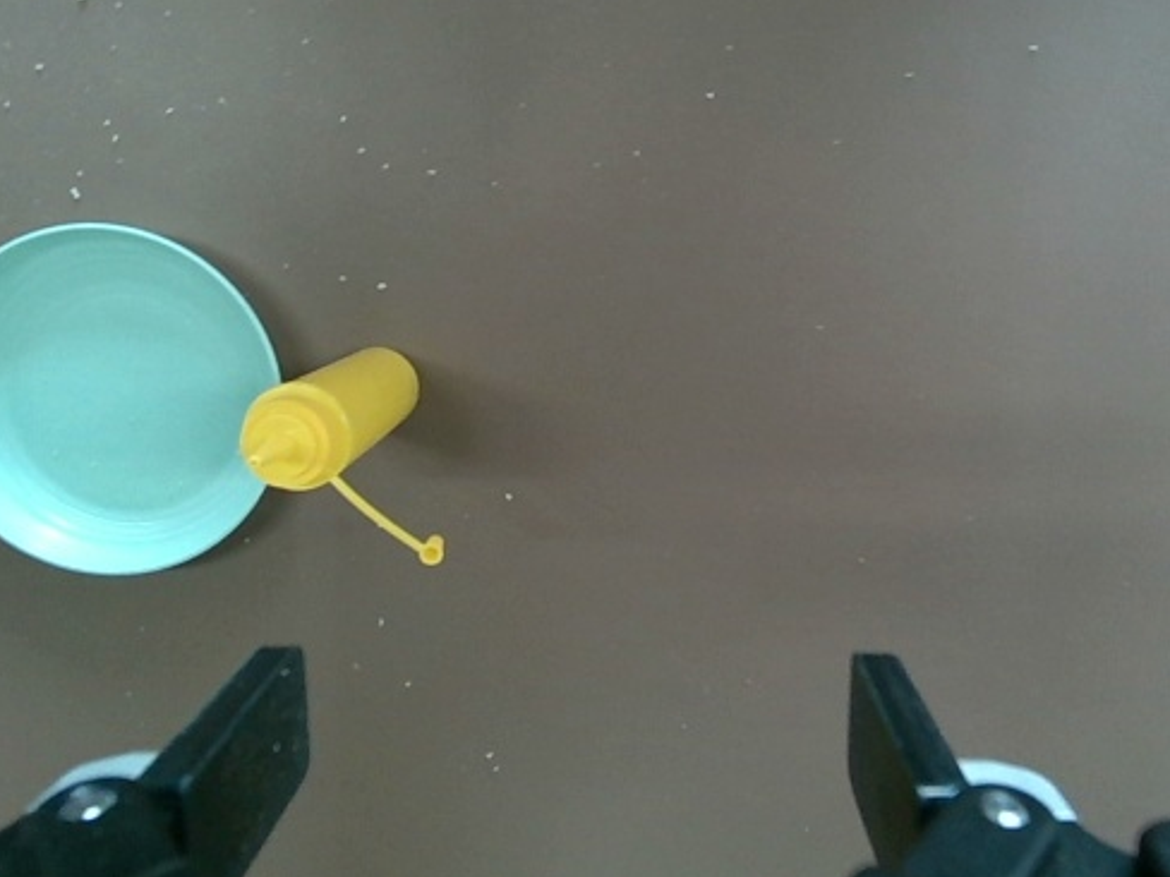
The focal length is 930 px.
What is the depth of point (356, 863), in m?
0.58
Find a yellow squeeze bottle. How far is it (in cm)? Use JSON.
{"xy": [315, 422], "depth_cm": 38.7}
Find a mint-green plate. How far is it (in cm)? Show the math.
Location: (97, 363)
Edges: (73, 568), (119, 226)
Size in the image = sqrt((119 - 73)**2 + (568 - 226)**2) = 345 px
Physical size ~ 19.7 cm
Distance = focal length * physical size / size in the image = 930 * 19.7 / 345 = 53.1 cm
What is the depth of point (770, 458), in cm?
55.1
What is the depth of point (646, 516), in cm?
55.3
